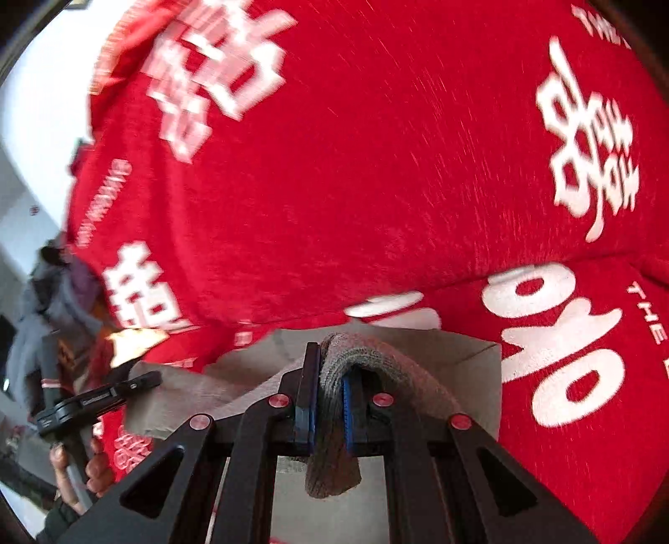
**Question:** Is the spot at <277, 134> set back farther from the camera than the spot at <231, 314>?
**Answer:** no

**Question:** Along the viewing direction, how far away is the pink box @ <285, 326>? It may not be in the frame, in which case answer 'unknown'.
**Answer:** unknown

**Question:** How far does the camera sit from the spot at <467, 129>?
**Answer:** Approximately 16.5 cm.

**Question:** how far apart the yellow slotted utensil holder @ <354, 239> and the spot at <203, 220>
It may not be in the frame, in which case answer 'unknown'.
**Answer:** unknown

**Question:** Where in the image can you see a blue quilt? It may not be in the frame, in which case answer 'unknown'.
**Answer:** unknown

